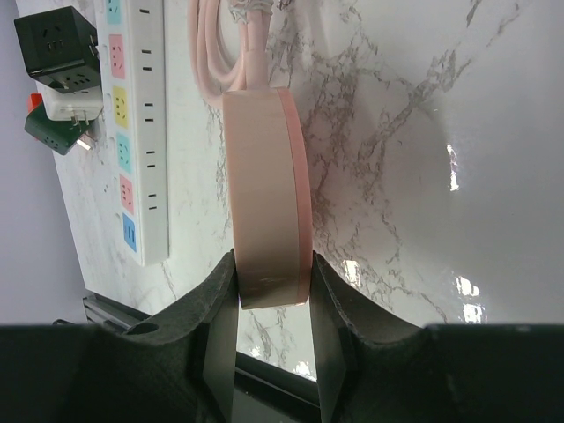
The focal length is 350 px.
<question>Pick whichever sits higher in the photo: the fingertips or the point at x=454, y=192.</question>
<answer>The point at x=454, y=192.</answer>
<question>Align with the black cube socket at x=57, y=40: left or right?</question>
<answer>Left.</answer>
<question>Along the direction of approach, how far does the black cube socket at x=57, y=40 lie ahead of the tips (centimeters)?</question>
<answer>26.7 cm.</answer>
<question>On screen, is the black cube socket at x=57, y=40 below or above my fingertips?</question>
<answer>Above.</answer>
